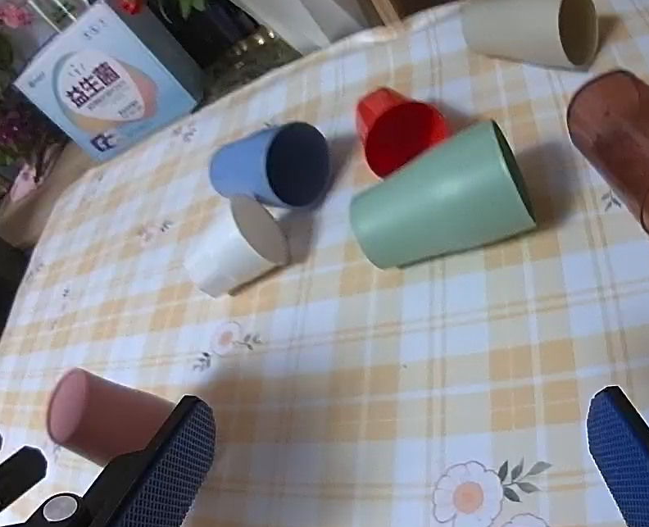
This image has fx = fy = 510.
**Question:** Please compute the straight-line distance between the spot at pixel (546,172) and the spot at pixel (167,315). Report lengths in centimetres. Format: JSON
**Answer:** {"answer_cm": 34.0}

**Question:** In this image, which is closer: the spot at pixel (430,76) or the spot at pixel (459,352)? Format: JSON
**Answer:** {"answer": "spot at pixel (459,352)"}

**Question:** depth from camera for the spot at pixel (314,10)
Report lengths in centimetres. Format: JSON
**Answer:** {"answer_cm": 51.2}

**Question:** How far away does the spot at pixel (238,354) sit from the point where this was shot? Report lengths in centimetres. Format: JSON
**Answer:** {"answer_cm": 37.4}

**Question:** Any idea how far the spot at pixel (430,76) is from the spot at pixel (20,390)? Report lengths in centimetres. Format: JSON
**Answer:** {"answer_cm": 59.9}

